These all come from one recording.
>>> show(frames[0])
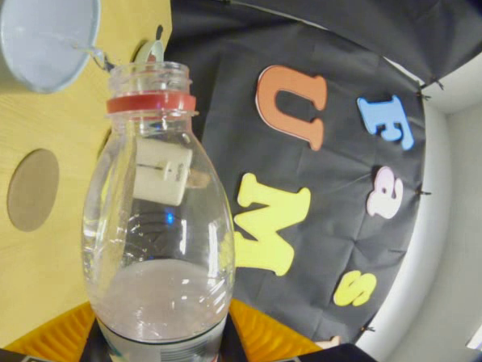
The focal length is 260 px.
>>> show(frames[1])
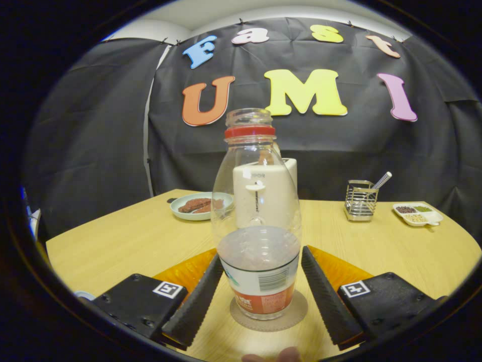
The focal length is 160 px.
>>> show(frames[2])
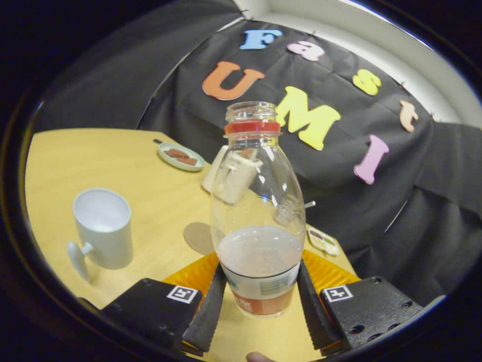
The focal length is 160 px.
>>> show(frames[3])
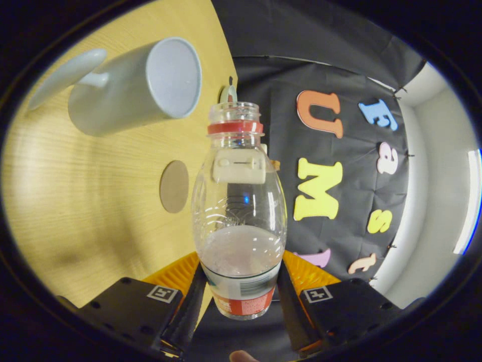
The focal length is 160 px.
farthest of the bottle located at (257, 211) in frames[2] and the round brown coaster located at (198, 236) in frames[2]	the round brown coaster
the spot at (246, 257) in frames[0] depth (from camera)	87.5 cm
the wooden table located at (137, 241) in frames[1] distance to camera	30.3 cm
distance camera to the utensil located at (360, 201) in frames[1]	33.6 cm
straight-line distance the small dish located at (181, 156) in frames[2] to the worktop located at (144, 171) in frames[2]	21.4 cm
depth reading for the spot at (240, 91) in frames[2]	76.3 cm
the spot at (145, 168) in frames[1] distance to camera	90.7 cm
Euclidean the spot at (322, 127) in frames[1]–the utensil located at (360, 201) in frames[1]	35.0 cm
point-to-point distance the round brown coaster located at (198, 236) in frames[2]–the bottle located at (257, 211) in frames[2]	25.4 cm
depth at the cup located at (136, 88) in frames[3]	5.7 cm
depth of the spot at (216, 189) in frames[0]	9.8 cm
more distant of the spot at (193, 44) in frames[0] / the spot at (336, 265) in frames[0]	the spot at (336, 265) in frames[0]
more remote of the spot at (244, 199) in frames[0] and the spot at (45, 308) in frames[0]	the spot at (244, 199) in frames[0]
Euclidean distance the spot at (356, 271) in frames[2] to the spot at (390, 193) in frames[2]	60.9 cm
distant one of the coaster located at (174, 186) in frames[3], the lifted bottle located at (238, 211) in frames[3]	the coaster
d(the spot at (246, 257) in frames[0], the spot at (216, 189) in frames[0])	83.0 cm
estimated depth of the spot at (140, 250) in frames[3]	18.0 cm
